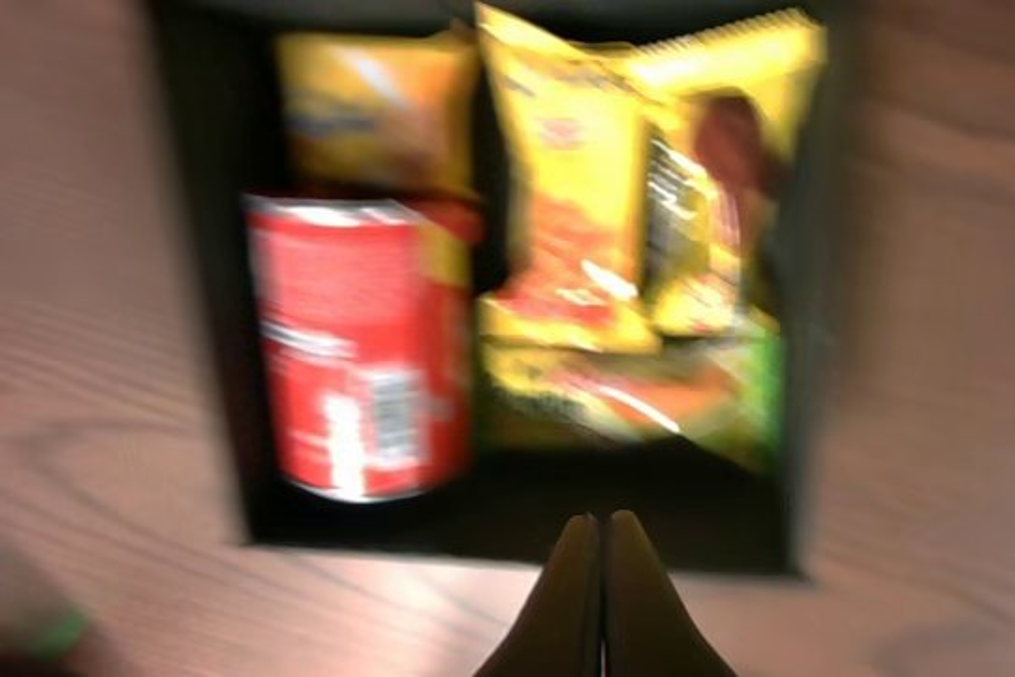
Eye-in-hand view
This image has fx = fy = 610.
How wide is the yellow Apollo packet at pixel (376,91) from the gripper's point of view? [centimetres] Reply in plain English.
Measured across, the yellow Apollo packet at pixel (376,91) comes to 6.4 centimetres.

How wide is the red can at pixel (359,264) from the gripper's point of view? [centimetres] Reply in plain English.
Measured across, the red can at pixel (359,264) comes to 6.8 centimetres.

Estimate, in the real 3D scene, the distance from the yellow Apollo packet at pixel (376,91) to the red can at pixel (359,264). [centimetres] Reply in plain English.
The yellow Apollo packet at pixel (376,91) and the red can at pixel (359,264) are 6.7 centimetres apart.

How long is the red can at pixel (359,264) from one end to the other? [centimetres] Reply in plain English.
The maximum extent of the red can at pixel (359,264) is roughly 10.2 centimetres.

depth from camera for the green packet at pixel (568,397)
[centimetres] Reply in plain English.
From the lens, the green packet at pixel (568,397) is about 24.2 centimetres away.

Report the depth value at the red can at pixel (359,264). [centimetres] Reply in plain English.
The distance between the lens and the red can at pixel (359,264) is 19.1 centimetres.

